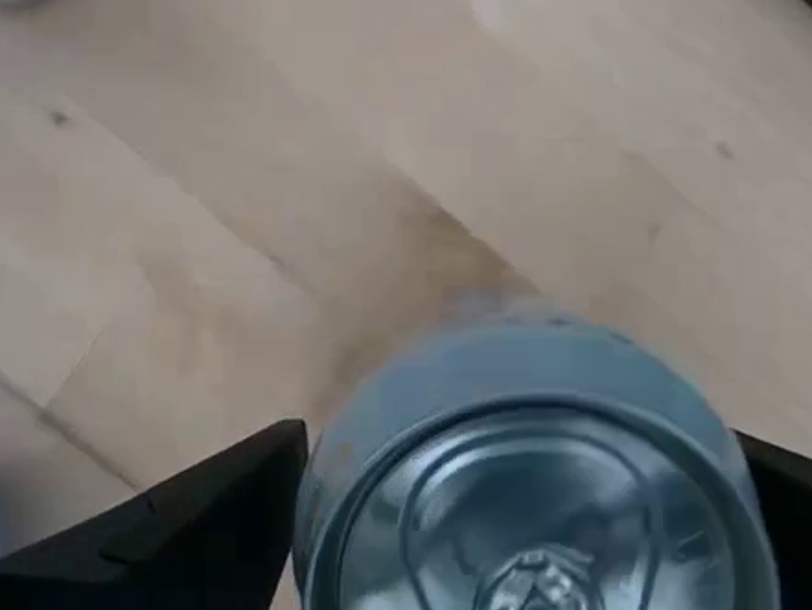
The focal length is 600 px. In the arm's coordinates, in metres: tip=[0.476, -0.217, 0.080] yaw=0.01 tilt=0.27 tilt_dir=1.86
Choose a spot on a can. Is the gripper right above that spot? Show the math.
Can: pixel (529, 527)
Going straight down, the gripper lands at: (505, 435)
Error right in the image: about 0.003 m
Error up in the image: about -0.002 m
Image right, in the arm's axes = (cos(yaw), sin(yaw)) = (cos(0.01), sin(0.01)) = (1.000, 0.010)
Image up, in the arm's axes = (-sin(yaw), cos(yaw)) = (-0.010, 1.000)
Move = error right * image right + error up * image up = 0.003 * (1.000, 0.010) + (-0.002) * (-0.010, 1.000) = (0.003, -0.002) m
Target = tip + move = (0.476, -0.217) + (0.003, -0.002) = (0.479, -0.219) m
Length of the move = sqrt(0.003^2 + (-0.002)^2) = 0.004 m
Lined up (within 0.02 m)? 0.004 < 0.02, so yes
